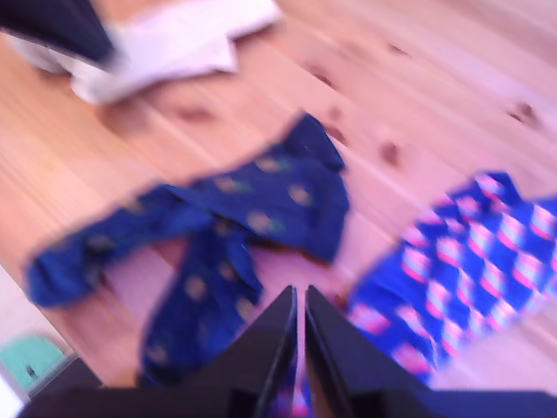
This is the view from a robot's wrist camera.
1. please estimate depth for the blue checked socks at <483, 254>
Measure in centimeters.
The distance from the camera to the blue checked socks at <483, 254> comes out to 30.3 centimetres.
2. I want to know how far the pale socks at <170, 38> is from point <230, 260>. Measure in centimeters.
A straight line from the pale socks at <170, 38> to point <230, 260> would be 24.8 centimetres long.
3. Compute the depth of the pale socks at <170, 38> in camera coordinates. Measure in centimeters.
Measured from the camera, the pale socks at <170, 38> are 44.1 centimetres away.
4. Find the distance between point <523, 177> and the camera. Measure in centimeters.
Measured from the camera, point <523, 177> is 39.1 centimetres away.
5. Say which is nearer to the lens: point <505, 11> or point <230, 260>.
Comparing how far point <505, 11> and point <230, 260> are from the camera, the nearer is point <230, 260>.
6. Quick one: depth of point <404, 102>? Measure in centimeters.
Relative to the camera, point <404, 102> sits at a depth of 43.3 centimetres.
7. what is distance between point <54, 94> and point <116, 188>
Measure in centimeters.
The direct distance between point <54, 94> and point <116, 188> works out to 13.0 centimetres.
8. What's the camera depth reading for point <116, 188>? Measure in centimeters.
Point <116, 188> appears at a camera distance of 38.3 centimetres.
